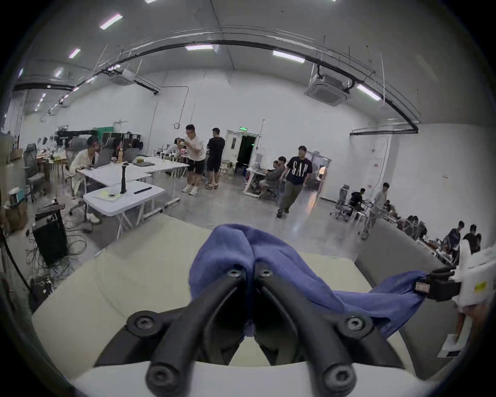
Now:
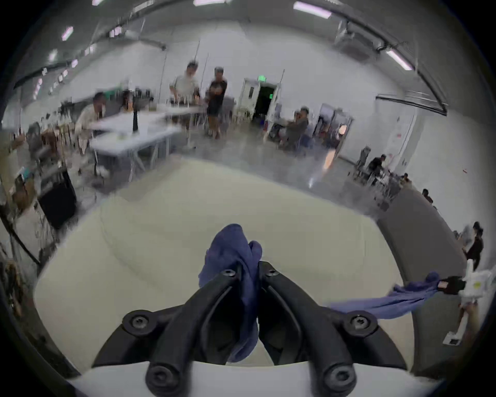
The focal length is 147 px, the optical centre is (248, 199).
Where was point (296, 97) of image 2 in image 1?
[275, 148]
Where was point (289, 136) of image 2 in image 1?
[269, 186]
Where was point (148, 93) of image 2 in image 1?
[138, 137]
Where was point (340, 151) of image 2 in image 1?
[321, 192]
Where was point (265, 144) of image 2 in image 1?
[247, 195]
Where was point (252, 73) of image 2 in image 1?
[234, 122]
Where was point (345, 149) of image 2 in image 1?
[325, 189]
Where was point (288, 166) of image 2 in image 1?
[270, 215]
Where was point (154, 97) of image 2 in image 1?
[143, 143]
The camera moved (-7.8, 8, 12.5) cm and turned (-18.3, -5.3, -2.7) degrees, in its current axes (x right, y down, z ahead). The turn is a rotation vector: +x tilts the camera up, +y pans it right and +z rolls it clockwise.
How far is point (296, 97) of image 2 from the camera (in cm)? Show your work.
Same point in image 1: (275, 148)
Lens distortion: too large to triangulate
Depth by eye: about 508.5 cm
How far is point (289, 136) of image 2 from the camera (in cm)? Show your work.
Same point in image 1: (269, 186)
Lens distortion: too large to triangulate
Depth by eye: about 357.8 cm
